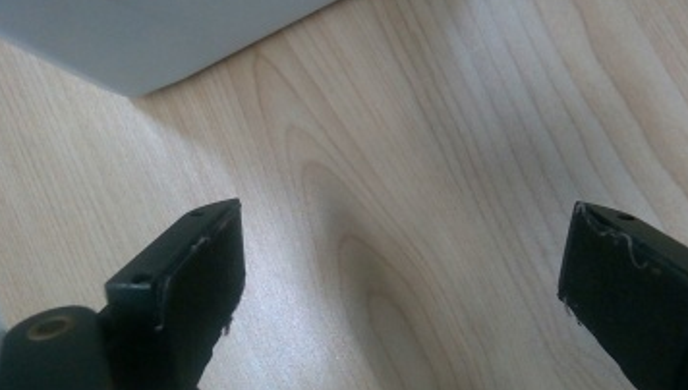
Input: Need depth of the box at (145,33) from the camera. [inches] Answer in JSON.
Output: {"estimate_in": 4.9}
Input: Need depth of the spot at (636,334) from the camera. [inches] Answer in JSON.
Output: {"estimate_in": 2.9}
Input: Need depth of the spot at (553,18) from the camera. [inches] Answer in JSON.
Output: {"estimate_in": 6.0}
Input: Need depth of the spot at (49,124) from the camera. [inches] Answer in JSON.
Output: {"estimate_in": 6.5}
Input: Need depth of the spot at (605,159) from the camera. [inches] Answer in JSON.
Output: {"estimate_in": 5.7}
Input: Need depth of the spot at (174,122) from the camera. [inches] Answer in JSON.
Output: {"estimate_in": 6.3}
